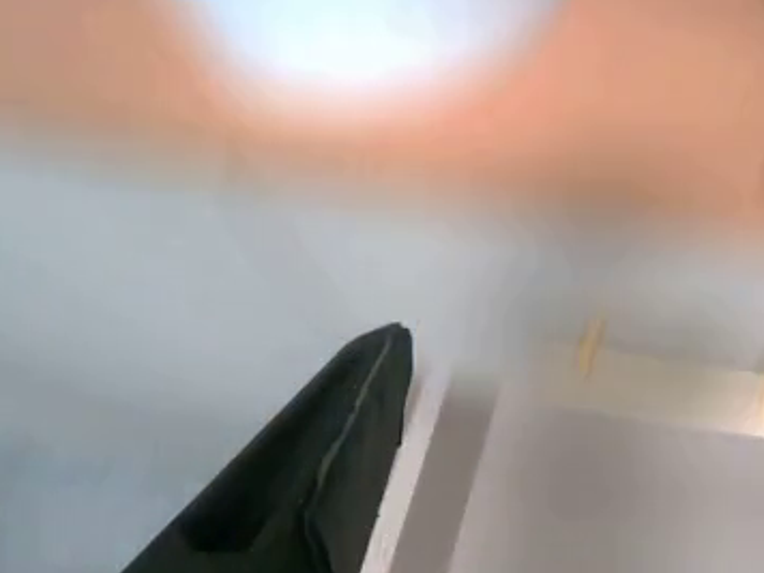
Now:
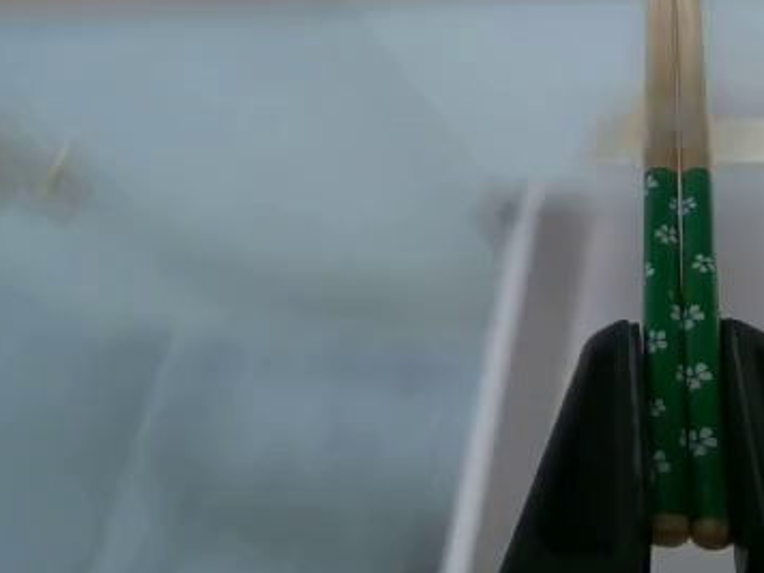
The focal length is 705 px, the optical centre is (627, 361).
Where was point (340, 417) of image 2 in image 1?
hidden
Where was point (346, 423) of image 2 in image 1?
hidden
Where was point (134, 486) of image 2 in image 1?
out of view
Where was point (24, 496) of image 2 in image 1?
out of view
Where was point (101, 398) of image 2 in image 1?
out of view
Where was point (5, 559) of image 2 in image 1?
out of view
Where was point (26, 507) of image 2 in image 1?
out of view
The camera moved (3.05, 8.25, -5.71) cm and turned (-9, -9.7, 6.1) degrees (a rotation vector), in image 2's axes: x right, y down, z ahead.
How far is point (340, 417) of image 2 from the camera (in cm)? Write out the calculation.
Same point in image 1: hidden, so can't triangulate
Depth ≈ 113.2 cm
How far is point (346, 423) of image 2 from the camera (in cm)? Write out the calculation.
Same point in image 1: hidden, so can't triangulate
Depth ≈ 112.7 cm
